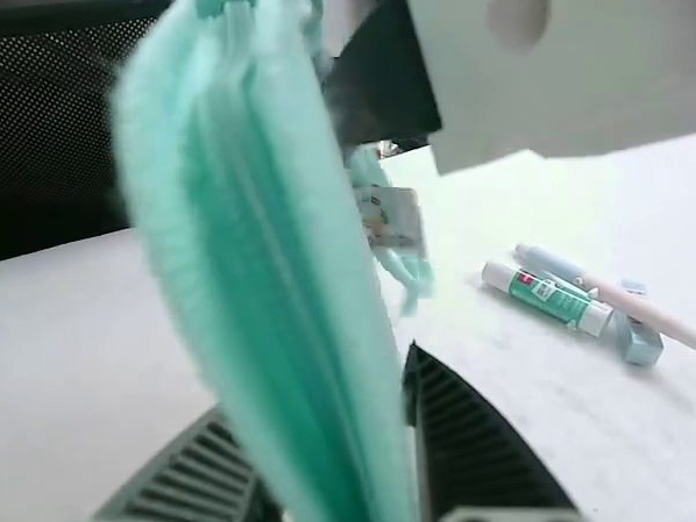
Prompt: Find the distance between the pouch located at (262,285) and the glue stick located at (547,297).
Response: 23.7 cm

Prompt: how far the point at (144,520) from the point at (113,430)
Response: 18.1 cm

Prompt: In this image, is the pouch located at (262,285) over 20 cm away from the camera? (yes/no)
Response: No

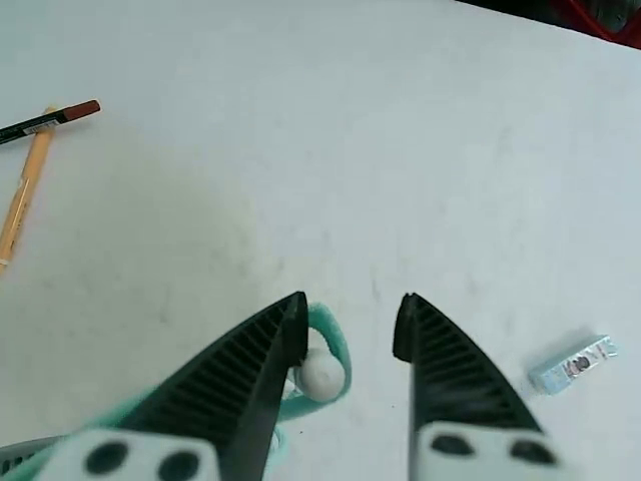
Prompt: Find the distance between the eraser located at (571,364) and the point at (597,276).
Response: 7.3 cm

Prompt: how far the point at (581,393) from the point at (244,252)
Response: 26.7 cm

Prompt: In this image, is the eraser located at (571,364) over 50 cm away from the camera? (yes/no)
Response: No

